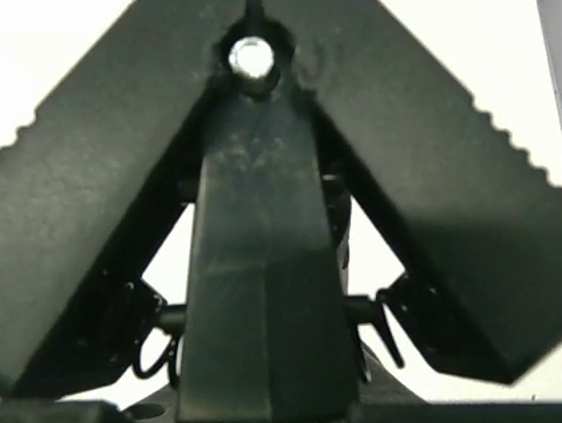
[request] What's the range from the camera to pixel 282,79, in centimeters?
[reply] Approx. 6.5 cm
[request] Estimate, in the real 3D scene, the distance from pixel 436,190 to pixel 482,334. I need it in centimeters.
[reply] Approx. 1.7 cm
[request] Which is the far one, pixel 532,11 or pixel 383,350?
[reply] Pixel 532,11
[request] Which has the larger distance to the camera, pixel 554,379 or pixel 360,43?
[reply] Pixel 554,379
[request] What is the distance between the camera and pixel 482,334, in centimeters?
[reply] Approx. 5.7 cm
[request] Pixel 532,11 to pixel 554,379, how far, in centimeters?
[reply] Approx. 30.0 cm
[request] Compute the norm of the vector from pixel 383,350 to pixel 282,79. I need it in centimeters.
[reply] Approx. 26.3 cm
[request] Depth reading at pixel 436,190, in centimeters?
[reply] Approx. 6.0 cm
